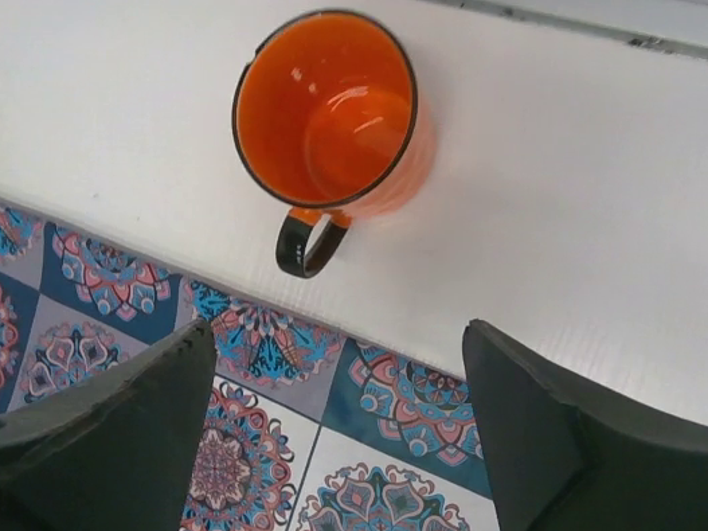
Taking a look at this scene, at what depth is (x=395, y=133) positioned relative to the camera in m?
0.297

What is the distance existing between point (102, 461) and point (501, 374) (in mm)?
79

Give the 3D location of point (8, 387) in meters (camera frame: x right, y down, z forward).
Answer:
(-0.258, 0.092, 0.383)

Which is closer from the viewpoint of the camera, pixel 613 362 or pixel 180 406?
pixel 180 406

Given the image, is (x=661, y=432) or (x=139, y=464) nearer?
(x=661, y=432)

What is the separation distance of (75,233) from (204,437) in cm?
17.0

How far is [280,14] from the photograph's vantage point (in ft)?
1.078

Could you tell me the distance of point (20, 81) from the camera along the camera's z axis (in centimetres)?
38.4

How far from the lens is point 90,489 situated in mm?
75

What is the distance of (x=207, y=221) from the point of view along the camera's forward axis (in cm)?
34.0

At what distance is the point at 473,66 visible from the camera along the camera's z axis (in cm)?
29.7

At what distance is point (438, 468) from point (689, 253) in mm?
176

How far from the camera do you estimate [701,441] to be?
0.212 feet

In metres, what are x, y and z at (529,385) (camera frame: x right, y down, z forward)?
(0.032, 0.022, 0.097)

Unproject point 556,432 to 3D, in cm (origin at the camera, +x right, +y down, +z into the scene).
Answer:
(3.3, 2.7, 8.5)

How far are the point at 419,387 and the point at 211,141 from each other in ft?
0.667

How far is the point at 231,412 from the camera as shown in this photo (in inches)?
13.15

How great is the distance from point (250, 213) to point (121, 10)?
0.581 ft

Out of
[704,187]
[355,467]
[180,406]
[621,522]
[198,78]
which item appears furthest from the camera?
[198,78]

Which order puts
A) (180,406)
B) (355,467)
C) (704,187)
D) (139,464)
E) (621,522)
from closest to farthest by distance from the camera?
1. (621,522)
2. (139,464)
3. (180,406)
4. (704,187)
5. (355,467)

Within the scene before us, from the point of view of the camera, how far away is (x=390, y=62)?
248mm

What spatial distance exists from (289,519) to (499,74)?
0.293 meters

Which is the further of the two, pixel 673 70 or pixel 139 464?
pixel 673 70
